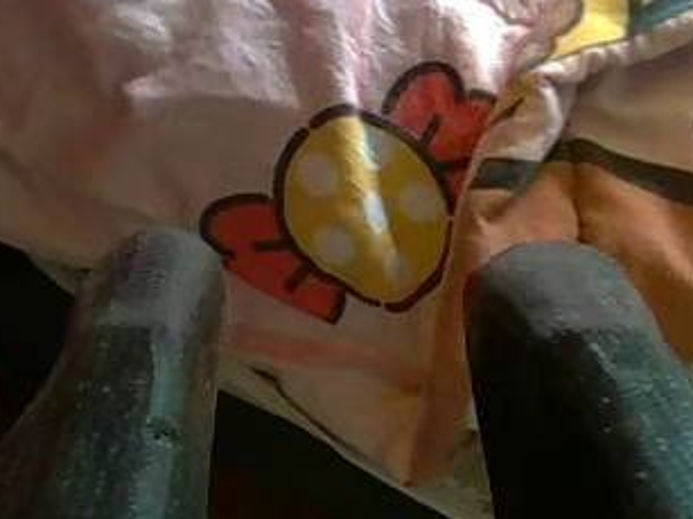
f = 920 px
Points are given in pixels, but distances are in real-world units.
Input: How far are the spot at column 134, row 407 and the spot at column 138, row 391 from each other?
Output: 2 mm
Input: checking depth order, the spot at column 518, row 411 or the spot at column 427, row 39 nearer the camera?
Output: The spot at column 518, row 411
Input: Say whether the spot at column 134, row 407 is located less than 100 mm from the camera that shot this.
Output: Yep
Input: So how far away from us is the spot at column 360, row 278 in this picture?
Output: 322 mm
